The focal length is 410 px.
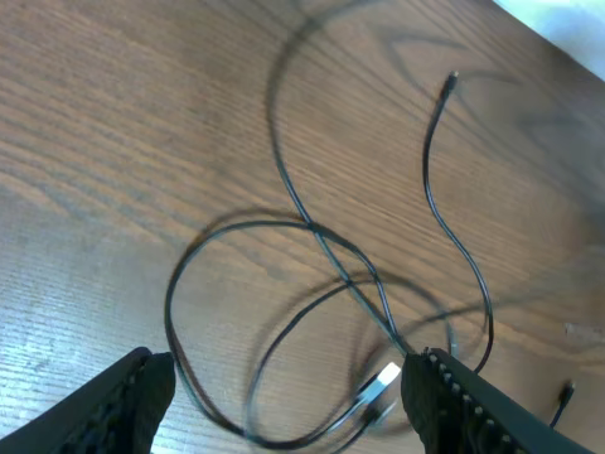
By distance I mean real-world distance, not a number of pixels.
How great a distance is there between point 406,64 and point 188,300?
30.3 centimetres

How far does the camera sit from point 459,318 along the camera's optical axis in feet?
1.442

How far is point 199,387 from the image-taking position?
33.5cm

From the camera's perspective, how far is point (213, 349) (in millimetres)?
339

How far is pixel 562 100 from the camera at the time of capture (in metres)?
0.494

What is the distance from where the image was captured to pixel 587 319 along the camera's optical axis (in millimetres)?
521

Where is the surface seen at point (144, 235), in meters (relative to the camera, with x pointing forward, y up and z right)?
(0.316, -0.006, -0.124)

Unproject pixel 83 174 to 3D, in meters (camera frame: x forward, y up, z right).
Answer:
(0.298, 0.039, -0.163)

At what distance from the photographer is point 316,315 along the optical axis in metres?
0.375

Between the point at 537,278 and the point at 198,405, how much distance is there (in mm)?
400

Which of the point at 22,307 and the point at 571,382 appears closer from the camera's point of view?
the point at 22,307

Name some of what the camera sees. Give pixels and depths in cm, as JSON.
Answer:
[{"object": "silver plug", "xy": [380, 386], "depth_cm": 40.3}]

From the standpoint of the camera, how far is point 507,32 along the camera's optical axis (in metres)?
0.456

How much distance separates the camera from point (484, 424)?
0.066 meters

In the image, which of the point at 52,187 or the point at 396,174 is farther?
the point at 396,174

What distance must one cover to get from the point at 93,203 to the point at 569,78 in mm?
539

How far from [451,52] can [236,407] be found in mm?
405

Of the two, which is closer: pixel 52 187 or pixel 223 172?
pixel 52 187
